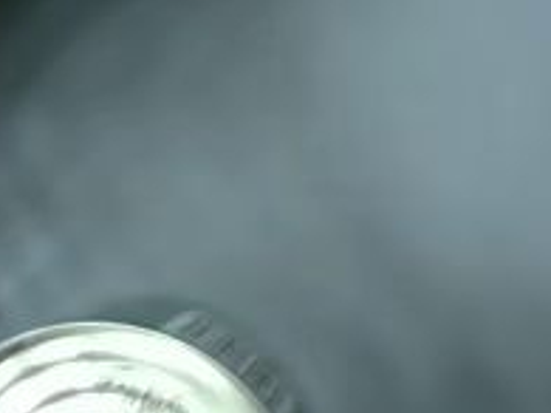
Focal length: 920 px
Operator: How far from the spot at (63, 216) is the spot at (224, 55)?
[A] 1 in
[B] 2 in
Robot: [B] 2 in
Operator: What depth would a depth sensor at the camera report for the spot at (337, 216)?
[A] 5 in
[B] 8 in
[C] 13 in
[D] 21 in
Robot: [B] 8 in
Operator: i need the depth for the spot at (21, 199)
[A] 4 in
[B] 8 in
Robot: [B] 8 in
